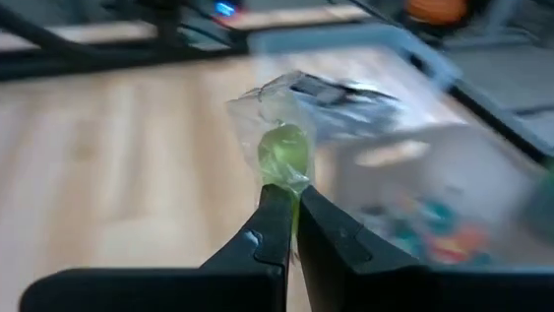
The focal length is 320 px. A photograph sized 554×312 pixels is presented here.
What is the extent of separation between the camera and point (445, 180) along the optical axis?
11.63 inches

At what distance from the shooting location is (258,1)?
10.208 ft

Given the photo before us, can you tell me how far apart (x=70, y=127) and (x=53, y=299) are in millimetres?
408

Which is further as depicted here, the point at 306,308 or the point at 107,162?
the point at 107,162

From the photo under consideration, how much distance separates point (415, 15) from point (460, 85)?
2.64m

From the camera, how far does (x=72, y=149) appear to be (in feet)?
1.13

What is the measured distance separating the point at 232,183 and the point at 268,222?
9.67 inches

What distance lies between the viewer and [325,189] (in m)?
0.31

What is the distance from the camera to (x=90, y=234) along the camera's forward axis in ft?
0.88

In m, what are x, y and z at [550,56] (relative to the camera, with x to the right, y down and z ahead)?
(2.077, -0.754, 2.452)

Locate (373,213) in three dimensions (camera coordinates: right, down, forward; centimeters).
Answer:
(8.3, 4.9, 27.9)

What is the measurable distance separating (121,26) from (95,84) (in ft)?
0.65

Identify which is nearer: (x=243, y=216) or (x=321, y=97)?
(x=243, y=216)

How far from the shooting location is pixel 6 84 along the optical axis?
436mm

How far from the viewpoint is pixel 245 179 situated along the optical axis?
1.059 ft

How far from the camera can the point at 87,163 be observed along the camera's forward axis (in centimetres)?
33.0

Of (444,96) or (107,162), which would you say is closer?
(107,162)

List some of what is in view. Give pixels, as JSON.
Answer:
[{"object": "green candy", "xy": [284, 153]}]
